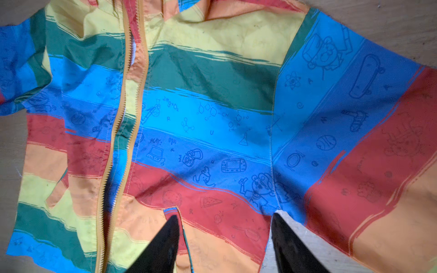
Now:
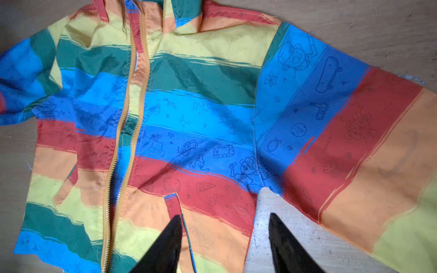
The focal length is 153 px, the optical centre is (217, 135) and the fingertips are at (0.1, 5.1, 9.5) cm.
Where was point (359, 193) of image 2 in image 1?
[402, 221]
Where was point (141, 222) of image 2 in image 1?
[138, 235]
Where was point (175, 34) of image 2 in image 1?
[178, 21]
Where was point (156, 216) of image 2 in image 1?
[154, 229]
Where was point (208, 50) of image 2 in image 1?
[217, 42]
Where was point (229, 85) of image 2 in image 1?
[242, 87]
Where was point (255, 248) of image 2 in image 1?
out of view
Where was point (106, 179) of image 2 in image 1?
[100, 187]
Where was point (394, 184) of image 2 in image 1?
out of view
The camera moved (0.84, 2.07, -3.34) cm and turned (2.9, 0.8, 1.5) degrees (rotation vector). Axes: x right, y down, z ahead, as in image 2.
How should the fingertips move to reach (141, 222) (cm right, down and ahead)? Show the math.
Match in image 1: (138, 235)
Lens distortion: small
With the camera's turn undone = (138, 235) rotated by (-2.9, -0.8, -1.5) degrees = (135, 249)
Parallax in y = 249 - 222 = 27 px
Pixels from centre = 249 - 135 = 114 px
Depth = (focal length · move down - pixels from centre · move ahead) / parallax = (153 · 2.07 - 114 · (-3.34)) / 27 = (316.71 - (-380.76)) / 27 = 697.47 / 27 = 25.8 cm
Right of the camera ≈ -12.9 cm
Down from the camera ≈ 13.6 cm
Offset = (right, down, depth) - fingertips = (-12.9, 13.6, 25.8) - (0.1, 5.1, 9.5) = (-13.0, 8.5, 16.3) cm
Between the fingers? no
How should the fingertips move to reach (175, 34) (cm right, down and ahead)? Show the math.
Match in image 1: (178, 21)
Lens distortion: small
With the camera's turn undone = (178, 21) rotated by (-2.9, -0.8, -1.5) degrees = (174, 33)
Parallax in x = 174 - 175 = -1 px, too small to triangulate
Depth by eye ≈ 24.5 cm
Right of the camera ≈ -6.7 cm
Down from the camera ≈ -15.1 cm
Offset = (right, down, depth) - fingertips = (-6.7, -15.1, 24.5) - (0.1, 5.1, 9.5) = (-6.8, -20.2, 15.0) cm
Between the fingers? no
